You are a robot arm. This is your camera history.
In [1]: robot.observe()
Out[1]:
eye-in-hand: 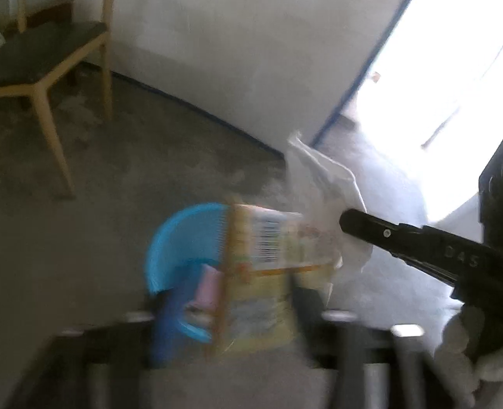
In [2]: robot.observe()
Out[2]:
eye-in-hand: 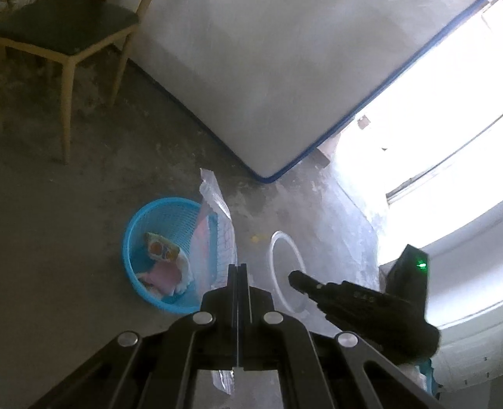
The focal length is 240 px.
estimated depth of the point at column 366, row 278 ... 122 cm.
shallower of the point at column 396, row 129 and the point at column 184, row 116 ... The point at column 184, row 116.
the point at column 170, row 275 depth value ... 58 cm.
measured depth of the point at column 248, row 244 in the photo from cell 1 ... 11 cm.
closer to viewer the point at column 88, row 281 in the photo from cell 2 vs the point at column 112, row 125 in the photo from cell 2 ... The point at column 88, row 281 in the photo from cell 2.
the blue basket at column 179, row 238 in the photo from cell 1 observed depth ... 45 cm.
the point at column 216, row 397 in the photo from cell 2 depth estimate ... 51 cm.
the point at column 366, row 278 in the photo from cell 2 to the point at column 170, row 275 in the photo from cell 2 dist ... 111 cm.
